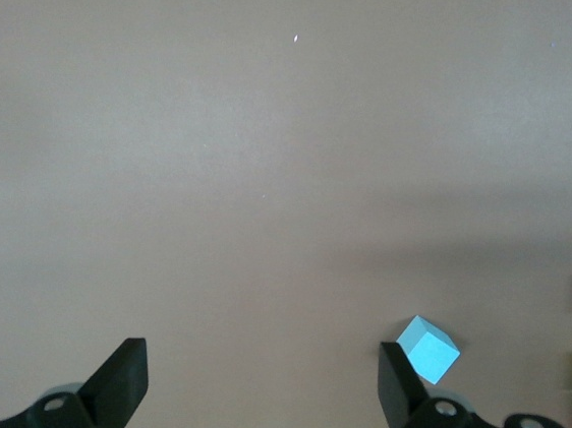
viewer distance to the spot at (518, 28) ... 55 cm
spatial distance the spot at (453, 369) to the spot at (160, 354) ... 48 cm
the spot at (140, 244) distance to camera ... 64 cm
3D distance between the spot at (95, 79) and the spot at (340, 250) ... 46 cm
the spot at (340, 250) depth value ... 61 cm
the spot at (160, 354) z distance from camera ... 66 cm
